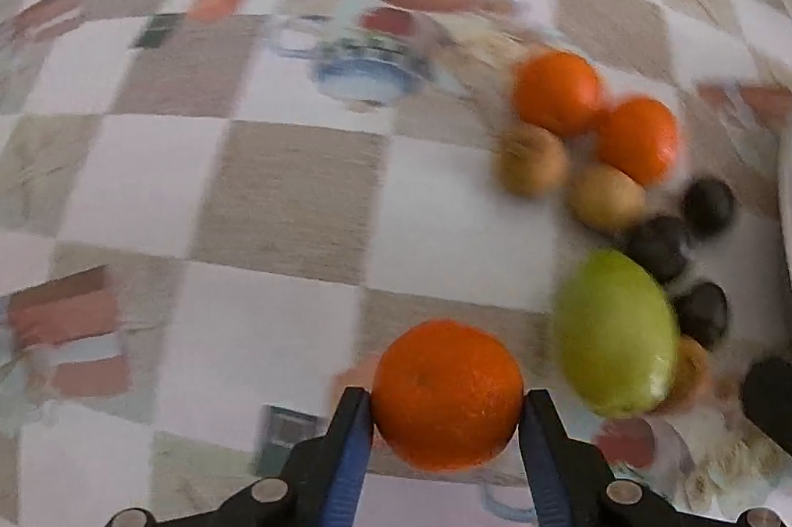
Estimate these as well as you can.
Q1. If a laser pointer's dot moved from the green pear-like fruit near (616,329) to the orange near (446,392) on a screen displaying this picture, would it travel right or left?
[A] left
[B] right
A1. [A]

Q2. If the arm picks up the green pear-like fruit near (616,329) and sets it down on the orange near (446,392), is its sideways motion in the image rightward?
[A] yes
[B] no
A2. [B]

